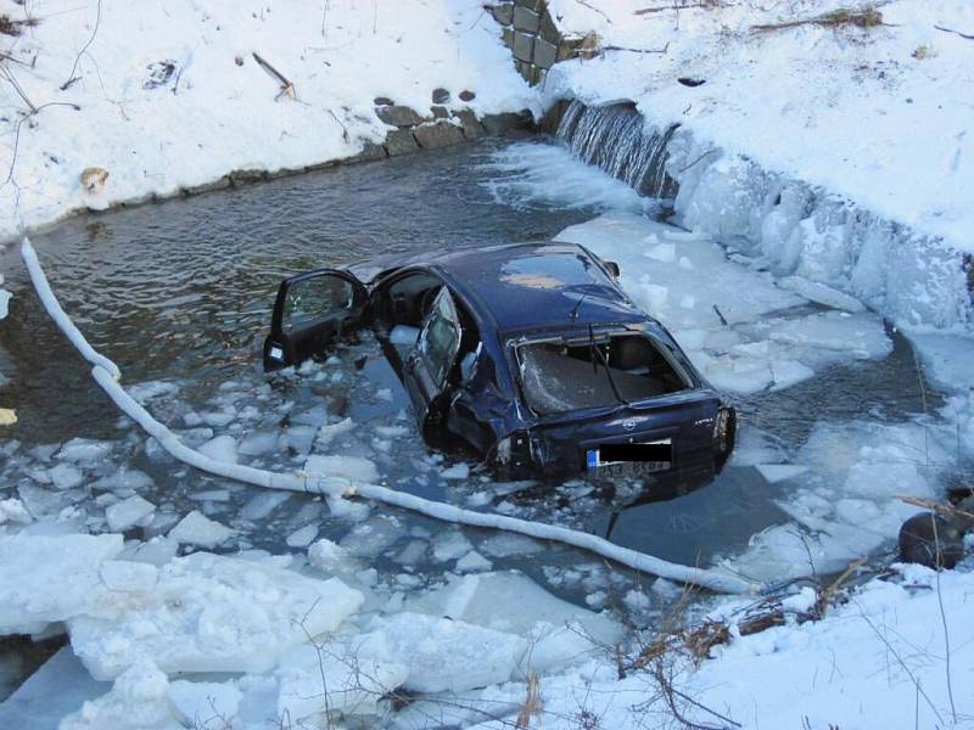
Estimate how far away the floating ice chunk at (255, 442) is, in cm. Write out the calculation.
Edge pixels: (238, 445), (277, 442)
Physical size ~ 29.8 cm
Apparent size = sqrt((277 - 238)**2 + (445 - 442)**2) = 39 px
Focal length ~ 980 px
Distance = focal length * physical size / apparent size = 980 * 29.8 / 39 = 748.8 cm
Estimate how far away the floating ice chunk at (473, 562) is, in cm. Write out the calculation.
Edge pixels: (455, 564), (492, 563)
Physical size ~ 22.7 cm
Apparent size = sqrt((492 - 455)**2 + (564 - 563)**2) = 37 px
Distance = focal length * physical size / apparent size = 980 * 22.7 / 37 = 601.2 cm
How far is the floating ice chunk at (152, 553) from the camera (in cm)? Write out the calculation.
Edge pixels: (126, 544), (177, 554)
Physical size ~ 32.8 cm
Apparent size = sqrt((177 - 126)**2 + (554 - 544)**2) = 52 px
Distance = focal length * physical size / apparent size = 980 * 32.8 / 52 = 618.2 cm
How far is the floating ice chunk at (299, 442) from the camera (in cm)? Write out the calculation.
Edge pixels: (280, 437), (316, 437)
Physical size ~ 27.1 cm
Apparent size = 316 - 280 = 36 px
Distance = focal length * physical size / apparent size = 980 * 27.1 / 36 = 737.7 cm
